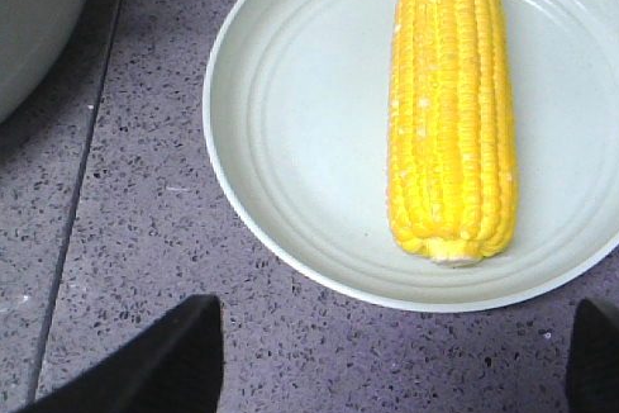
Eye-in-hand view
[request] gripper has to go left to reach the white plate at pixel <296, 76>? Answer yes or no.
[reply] Yes
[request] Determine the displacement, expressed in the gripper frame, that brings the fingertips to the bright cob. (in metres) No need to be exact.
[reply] 0.02 right, 0.01 up and 0.12 forward
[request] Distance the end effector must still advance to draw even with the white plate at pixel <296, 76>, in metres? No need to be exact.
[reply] 0.18
